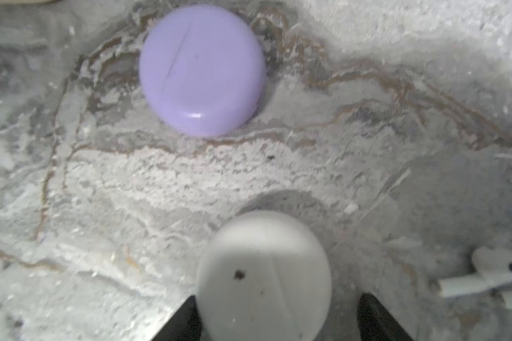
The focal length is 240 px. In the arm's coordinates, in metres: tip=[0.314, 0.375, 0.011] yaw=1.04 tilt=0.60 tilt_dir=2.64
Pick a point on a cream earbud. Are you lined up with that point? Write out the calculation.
Cream earbud: pixel (500, 266)
Spot straight below the gripper: (278, 309)
Gap right in the image: about 0.081 m
Gap up in the image: about 0.018 m
Image right, in the arm's axes = (cos(yaw), sin(yaw)) = (cos(1.04), sin(1.04)) = (0.506, 0.862)
Image up, in the arm's axes = (-sin(yaw), cos(yaw)) = (-0.862, 0.506)
Move = gap right * image right + gap up * image up = 0.081 * (0.506, 0.862) + 0.018 * (-0.862, 0.506) = (0.025, 0.079) m
Goal = tip + move = (0.314, 0.375) + (0.025, 0.079) = (0.339, 0.454) m
Distance to move = sqrt(0.025^2 + 0.079^2) = 0.083 m
Lined up (within 0.02 m)? 0.083 >= 0.02, so no
